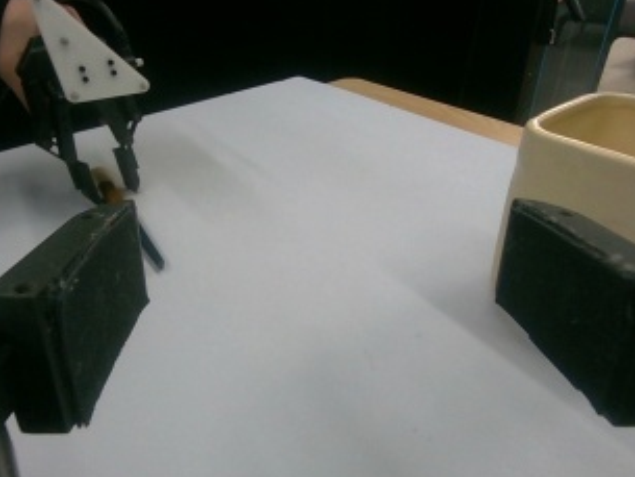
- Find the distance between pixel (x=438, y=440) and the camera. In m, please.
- 0.209 meters
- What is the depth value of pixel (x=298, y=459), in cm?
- 20.3 centimeters
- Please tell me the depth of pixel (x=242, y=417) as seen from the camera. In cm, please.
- 22.1 centimeters
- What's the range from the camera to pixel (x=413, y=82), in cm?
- 141.2 centimeters
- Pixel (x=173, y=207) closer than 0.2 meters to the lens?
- no
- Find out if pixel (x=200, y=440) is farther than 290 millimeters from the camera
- no
